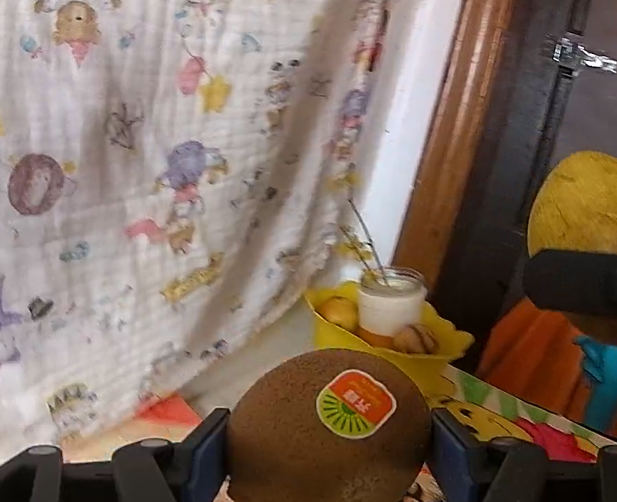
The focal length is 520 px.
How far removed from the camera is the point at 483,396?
0.700 m

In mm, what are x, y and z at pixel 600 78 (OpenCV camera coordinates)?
(526, -327, 793)

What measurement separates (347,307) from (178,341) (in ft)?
0.906

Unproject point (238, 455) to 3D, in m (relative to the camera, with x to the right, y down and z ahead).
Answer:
(-0.018, 0.050, 0.120)

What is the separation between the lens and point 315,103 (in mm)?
527

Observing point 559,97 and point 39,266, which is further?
point 559,97

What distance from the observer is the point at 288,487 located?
113 millimetres

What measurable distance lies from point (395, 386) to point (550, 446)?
601mm

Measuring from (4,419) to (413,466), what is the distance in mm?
270

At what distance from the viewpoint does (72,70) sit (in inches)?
9.97

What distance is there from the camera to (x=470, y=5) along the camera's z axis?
674 mm

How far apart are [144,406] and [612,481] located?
1.380 feet

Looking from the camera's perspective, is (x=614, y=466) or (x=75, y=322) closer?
(x=614, y=466)

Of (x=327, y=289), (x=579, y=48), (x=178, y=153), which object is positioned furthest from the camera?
(x=579, y=48)

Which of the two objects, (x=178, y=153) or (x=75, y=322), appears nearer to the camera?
(x=75, y=322)

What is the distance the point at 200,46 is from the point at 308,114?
8.24 inches

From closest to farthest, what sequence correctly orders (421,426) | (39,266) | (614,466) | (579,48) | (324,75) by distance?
(614,466) < (421,426) < (39,266) < (324,75) < (579,48)

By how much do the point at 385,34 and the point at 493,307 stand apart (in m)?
0.547

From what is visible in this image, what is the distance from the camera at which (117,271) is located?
32.8 centimetres

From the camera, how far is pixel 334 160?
597 millimetres

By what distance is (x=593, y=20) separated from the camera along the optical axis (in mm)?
780

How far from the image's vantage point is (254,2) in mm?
357

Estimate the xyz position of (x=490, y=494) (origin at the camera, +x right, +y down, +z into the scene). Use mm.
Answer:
(31, 41, 76)
